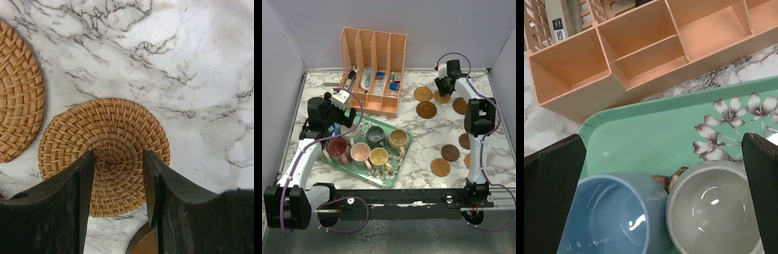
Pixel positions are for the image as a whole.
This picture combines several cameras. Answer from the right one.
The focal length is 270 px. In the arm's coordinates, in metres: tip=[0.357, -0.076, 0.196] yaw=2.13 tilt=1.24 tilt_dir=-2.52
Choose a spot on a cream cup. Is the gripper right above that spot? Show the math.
Cream cup: at (714, 214)
Going straight down, the gripper lands at: (687, 166)
Gap right in the picture ≈ 0.018 m
Gap up in the picture ≈ -0.041 m
Picture right, in the arm's axes = (cos(yaw), sin(yaw)) = (cos(2.13), sin(2.13)) = (-0.531, 0.848)
Picture up, in the arm's axes = (-sin(yaw), cos(yaw)) = (-0.848, -0.531)
Move = gap right · picture right + gap up · picture up = 0.018 · (-0.531, 0.848) + (-0.041) · (-0.848, -0.531) = (0.025, 0.037) m
New position = tip + move = (0.357, -0.076) + (0.025, 0.037) = (0.382, -0.039) m
Distance to move = √(0.025² + 0.037²) = 0.045 m
Lined up (within 0.02 m)? 0.045 ≥ 0.02, so no
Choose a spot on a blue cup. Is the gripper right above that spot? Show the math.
Blue cup: at (607, 221)
Going straight down, the gripper lands at: (687, 166)
Gap right in the picture ≈ -0.104 m
Gap up in the picture ≈ -0.048 m
Picture right, in the arm's axes = (cos(yaw), sin(yaw)) = (cos(2.13), sin(2.13)) = (-0.531, 0.848)
Picture up, in the arm's axes = (-sin(yaw), cos(yaw)) = (-0.848, -0.531)
Move = gap right · picture right + gap up · picture up = -0.104 · (-0.531, 0.848) + (-0.048) · (-0.848, -0.531) = (0.096, -0.063) m
New position = tip + move = (0.357, -0.076) + (0.096, -0.063) = (0.453, -0.139) m
Distance to move = √(0.096² + (-0.063)²) = 0.115 m
Lined up (within 0.02 m)? 0.115 ≥ 0.02, so no
